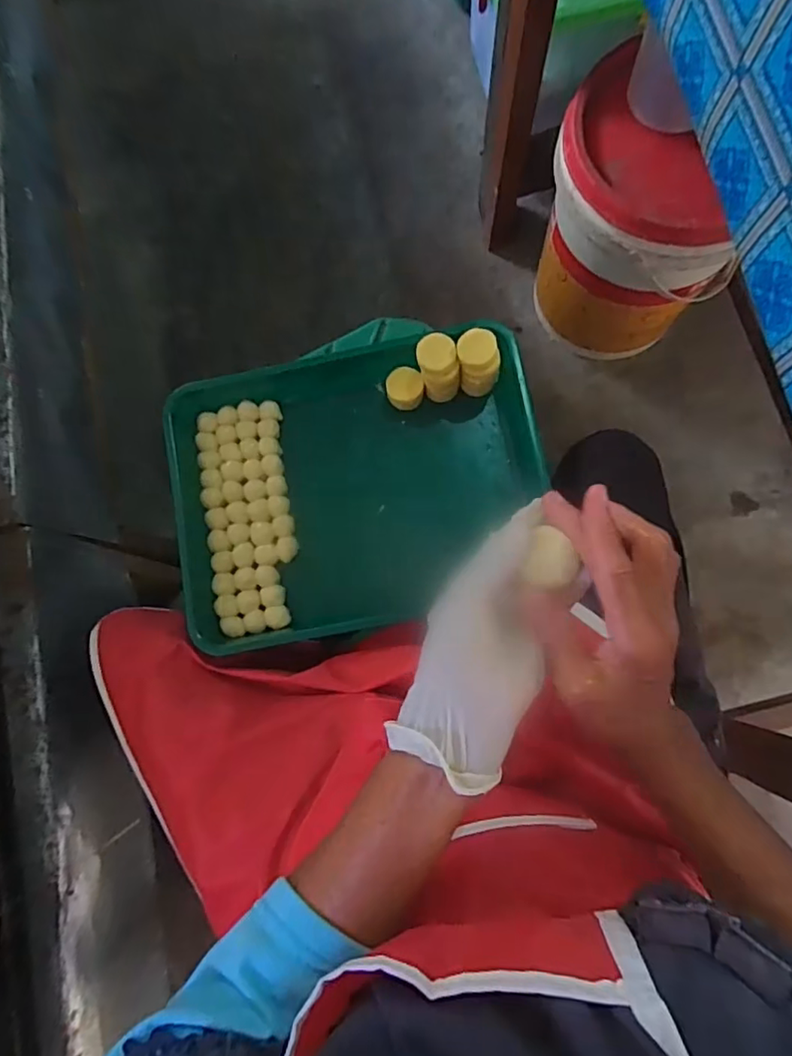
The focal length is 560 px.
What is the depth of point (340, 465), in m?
0.512
